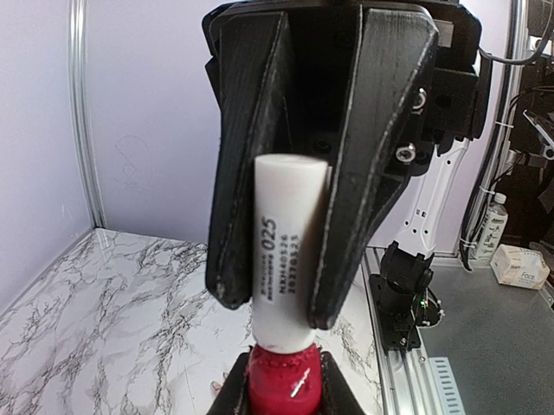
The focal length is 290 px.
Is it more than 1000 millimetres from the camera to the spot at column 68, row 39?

Nope

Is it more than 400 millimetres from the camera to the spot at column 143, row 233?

Yep

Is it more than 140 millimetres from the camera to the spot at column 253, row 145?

Nope

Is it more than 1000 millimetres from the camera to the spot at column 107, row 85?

Nope

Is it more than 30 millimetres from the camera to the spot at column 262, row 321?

Yep

